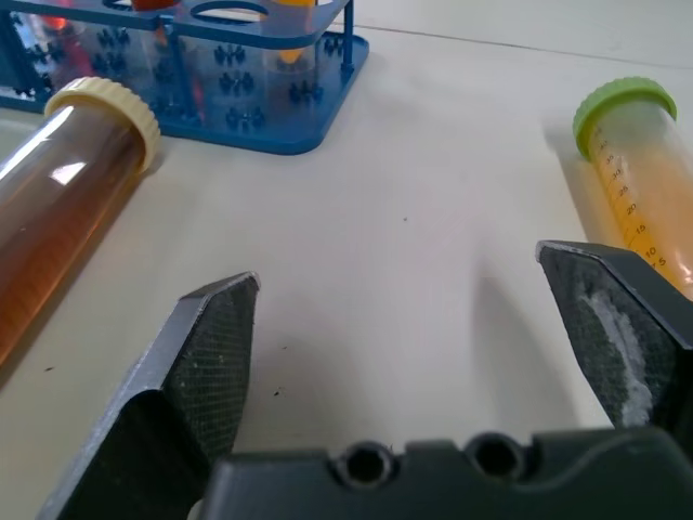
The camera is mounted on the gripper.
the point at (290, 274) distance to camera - 12.7 cm
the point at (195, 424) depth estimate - 6.6 cm
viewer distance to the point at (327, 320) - 11.7 cm
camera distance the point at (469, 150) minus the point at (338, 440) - 8.8 cm
